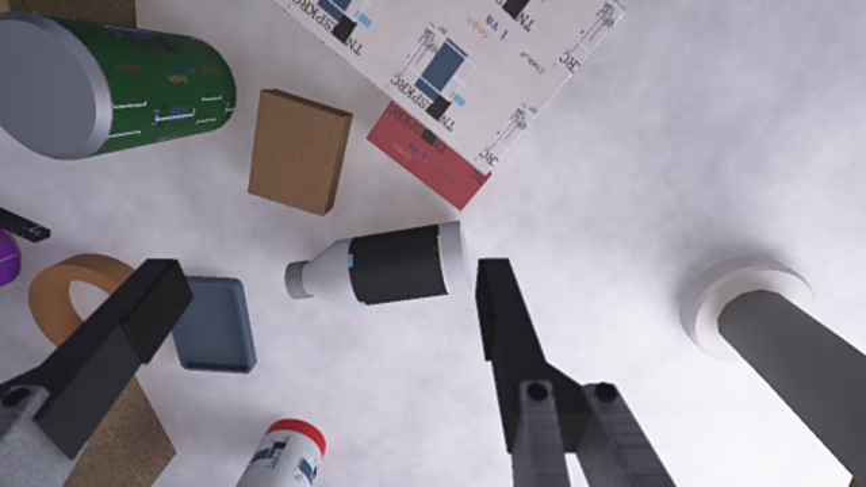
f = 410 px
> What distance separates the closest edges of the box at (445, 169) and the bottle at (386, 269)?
0.6 cm.
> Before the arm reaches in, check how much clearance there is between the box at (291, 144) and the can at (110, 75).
2.6 cm.
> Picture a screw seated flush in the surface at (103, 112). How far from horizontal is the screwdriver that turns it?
46°.
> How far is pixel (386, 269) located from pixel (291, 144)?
11.1 cm.
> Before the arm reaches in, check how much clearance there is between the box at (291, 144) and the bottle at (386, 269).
2.1 cm.
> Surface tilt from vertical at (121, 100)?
0°.
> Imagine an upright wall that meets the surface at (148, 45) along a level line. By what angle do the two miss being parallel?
0°.
